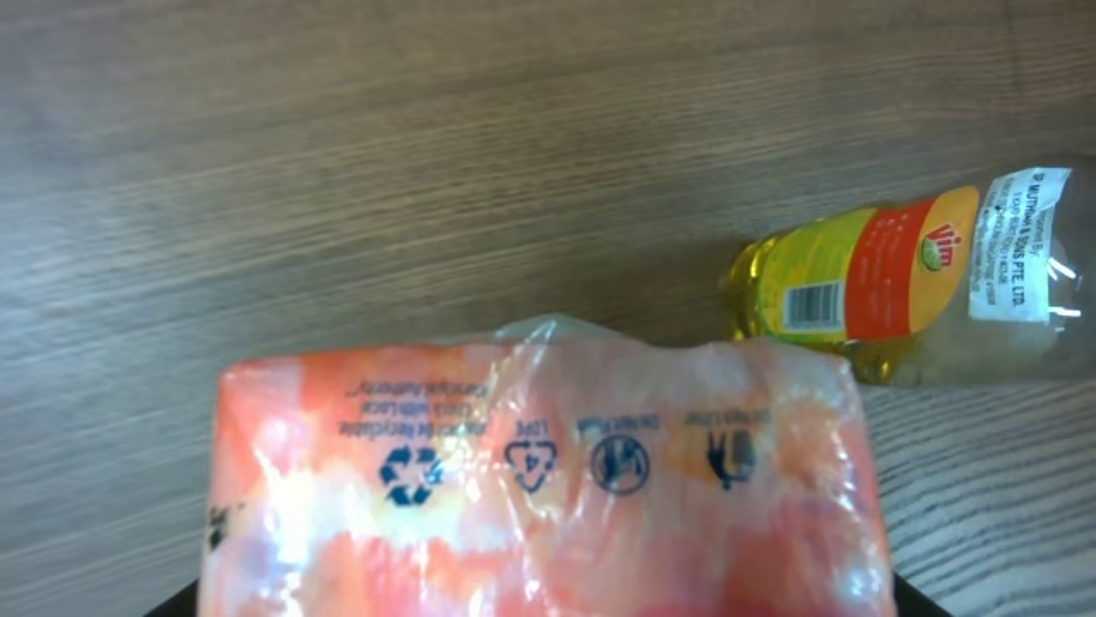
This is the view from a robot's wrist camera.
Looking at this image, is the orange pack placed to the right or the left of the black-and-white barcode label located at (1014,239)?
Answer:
left
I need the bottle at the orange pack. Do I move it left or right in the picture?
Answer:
left
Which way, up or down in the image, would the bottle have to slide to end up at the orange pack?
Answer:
down
